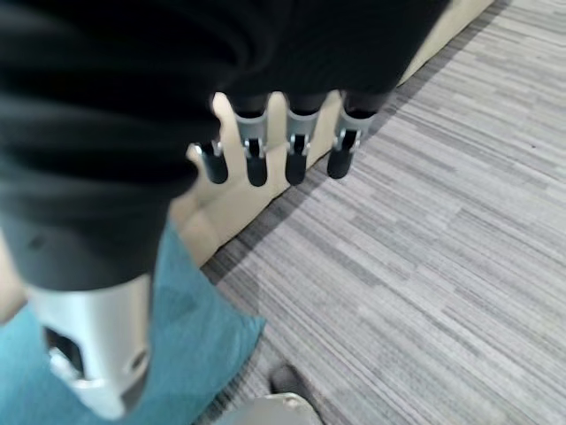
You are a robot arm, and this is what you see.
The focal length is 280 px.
What distance separates pixel (370, 206) from the camera?
(A) 75.1 centimeters
(B) 165.1 centimeters
A

What's the depth to pixel (312, 259)?
(A) 14.3 centimeters
(B) 6.5 centimeters
(C) 68.2 centimeters
(D) 31.2 centimeters
C

Judge whether pixel (414, 187) lies more than 200 centimeters away from the camera.
(A) No
(B) Yes
A

camera to pixel (523, 376) distance pls
(A) 52.5 centimeters
(B) 25.7 centimeters
(C) 12.6 centimeters
A

how far pixel (523, 376) from pixel (378, 123)
(A) 130.3 centimeters
(B) 226.7 centimeters
(C) 394.5 centimeters
(D) 74.9 centimeters
D

